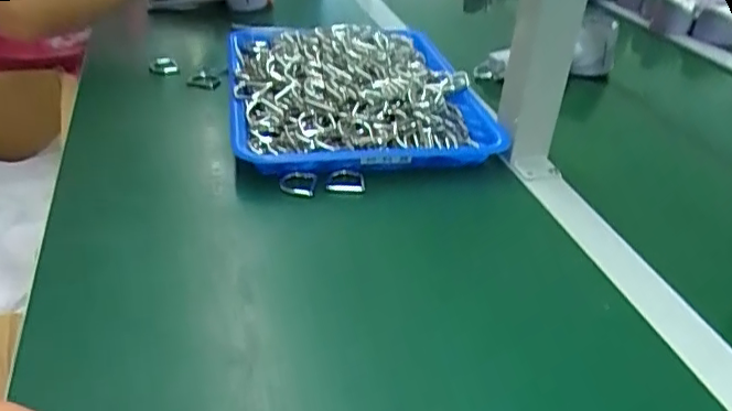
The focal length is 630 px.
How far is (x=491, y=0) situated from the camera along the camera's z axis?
3.723 feet

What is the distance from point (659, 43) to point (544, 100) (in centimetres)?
57.3

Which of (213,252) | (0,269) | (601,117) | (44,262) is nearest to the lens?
(44,262)

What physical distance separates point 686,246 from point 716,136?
0.16 m

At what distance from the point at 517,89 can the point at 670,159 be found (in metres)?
0.41

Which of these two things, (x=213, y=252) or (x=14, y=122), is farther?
(x=14, y=122)

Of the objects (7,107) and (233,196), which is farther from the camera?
(7,107)

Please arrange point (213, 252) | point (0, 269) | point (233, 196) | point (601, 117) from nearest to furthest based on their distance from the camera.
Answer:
point (213, 252) < point (233, 196) < point (0, 269) < point (601, 117)

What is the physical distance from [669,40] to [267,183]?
783mm

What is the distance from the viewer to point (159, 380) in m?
0.42

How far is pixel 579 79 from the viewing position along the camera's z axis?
0.80 m

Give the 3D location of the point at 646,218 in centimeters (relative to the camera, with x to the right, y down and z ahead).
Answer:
(39.0, 1.8, 87.4)

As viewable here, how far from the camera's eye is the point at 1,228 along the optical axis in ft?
2.07

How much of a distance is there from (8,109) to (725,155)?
88.5cm

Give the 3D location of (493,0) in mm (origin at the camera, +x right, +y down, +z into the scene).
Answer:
(231, -373, 1143)

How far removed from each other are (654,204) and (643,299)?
472mm

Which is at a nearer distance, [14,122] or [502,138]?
[502,138]

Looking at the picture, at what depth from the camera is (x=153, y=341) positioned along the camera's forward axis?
0.43 metres

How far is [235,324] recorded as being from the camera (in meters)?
0.42

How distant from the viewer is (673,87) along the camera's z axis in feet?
3.06

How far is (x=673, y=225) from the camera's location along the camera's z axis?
0.88 meters

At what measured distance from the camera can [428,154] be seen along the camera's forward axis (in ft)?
1.80

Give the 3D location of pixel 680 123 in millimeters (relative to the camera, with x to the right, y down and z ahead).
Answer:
(436, -113, 872)
